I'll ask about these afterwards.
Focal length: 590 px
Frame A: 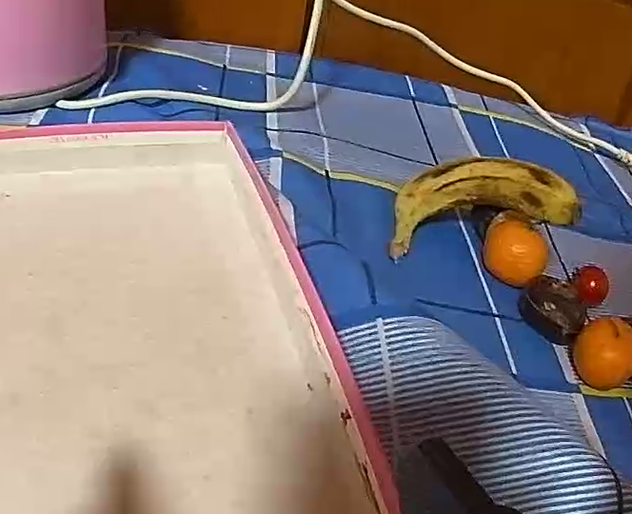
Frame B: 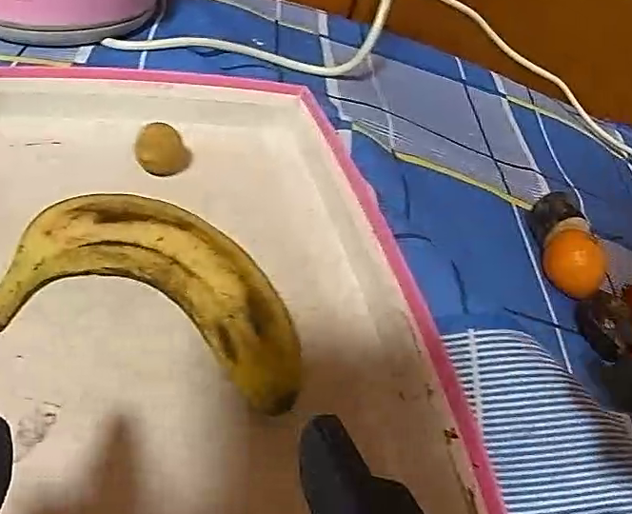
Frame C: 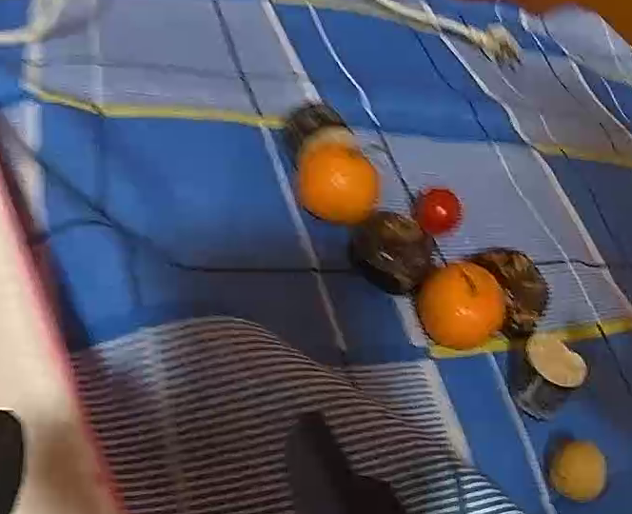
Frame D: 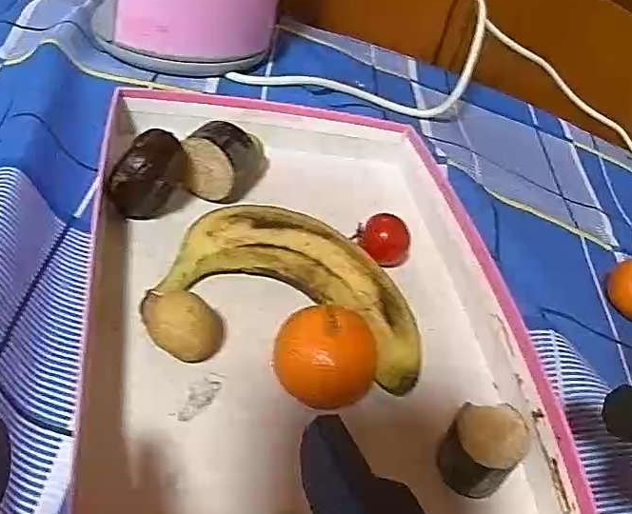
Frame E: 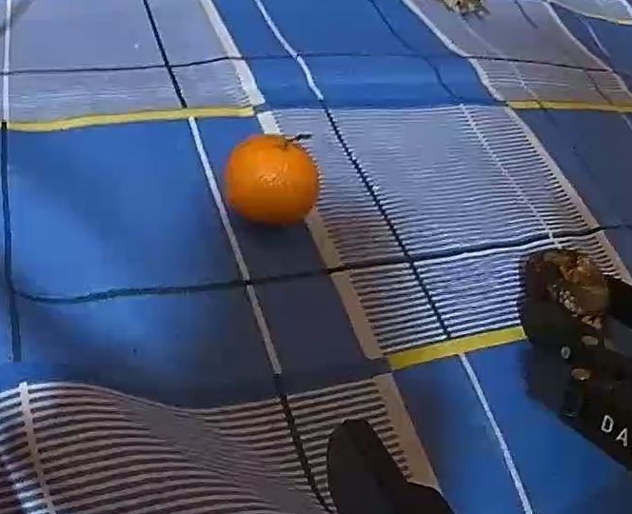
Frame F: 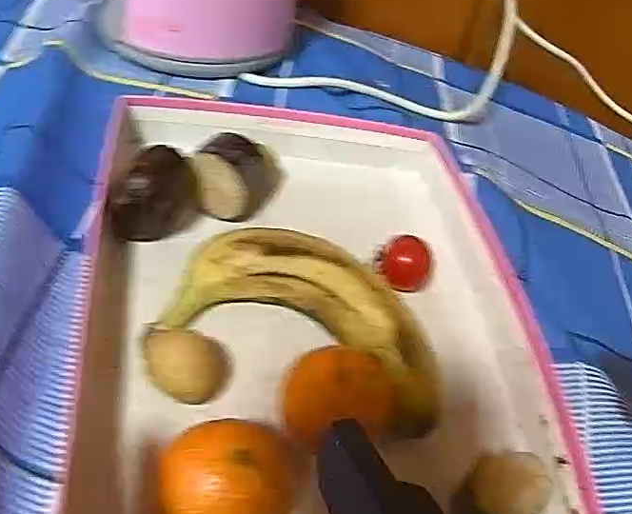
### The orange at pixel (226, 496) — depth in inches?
Somewhere near 6.1 inches.

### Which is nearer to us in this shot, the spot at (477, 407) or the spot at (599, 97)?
It looks like the spot at (477, 407) is nearer.

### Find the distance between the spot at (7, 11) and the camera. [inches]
Its depth is about 15.7 inches.

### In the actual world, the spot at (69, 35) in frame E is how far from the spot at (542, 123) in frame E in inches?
Straight line: 12.3 inches.

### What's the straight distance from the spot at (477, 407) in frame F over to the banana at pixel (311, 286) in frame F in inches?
That's roughly 3.6 inches.

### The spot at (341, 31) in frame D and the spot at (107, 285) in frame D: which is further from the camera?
The spot at (341, 31) in frame D is deeper.

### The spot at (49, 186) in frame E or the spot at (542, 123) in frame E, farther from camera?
Farther: the spot at (542, 123) in frame E

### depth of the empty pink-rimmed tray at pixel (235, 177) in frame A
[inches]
The depth is 13.0 inches.

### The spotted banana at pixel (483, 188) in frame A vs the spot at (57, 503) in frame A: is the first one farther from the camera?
yes

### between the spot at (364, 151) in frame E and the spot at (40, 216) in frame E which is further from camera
The spot at (364, 151) in frame E, it's more distant.

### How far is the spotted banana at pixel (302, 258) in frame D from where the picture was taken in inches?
About 10.2 inches.

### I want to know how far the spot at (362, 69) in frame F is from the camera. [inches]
Estimated at 17.9 inches.

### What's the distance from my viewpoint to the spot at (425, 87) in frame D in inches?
It's roughly 20.6 inches from the lens.

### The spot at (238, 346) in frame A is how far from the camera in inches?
Its depth is about 9.9 inches.

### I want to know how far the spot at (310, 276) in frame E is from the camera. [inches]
Around 9.7 inches.

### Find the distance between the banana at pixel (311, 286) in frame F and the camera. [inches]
That's 9.4 inches.

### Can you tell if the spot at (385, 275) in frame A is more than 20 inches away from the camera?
no

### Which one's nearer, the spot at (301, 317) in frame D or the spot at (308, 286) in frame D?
That's the spot at (301, 317) in frame D.

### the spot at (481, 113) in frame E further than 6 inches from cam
yes

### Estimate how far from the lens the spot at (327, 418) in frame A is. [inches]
8.8 inches, roughly.

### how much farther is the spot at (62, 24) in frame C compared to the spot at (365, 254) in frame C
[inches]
2.8 inches, approximately.

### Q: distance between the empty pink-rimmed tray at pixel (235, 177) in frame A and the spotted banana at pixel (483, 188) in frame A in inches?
Approximately 6.0 inches.

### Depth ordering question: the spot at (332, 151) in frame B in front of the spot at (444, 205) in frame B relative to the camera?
yes

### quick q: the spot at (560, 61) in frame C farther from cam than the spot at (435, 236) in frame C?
yes

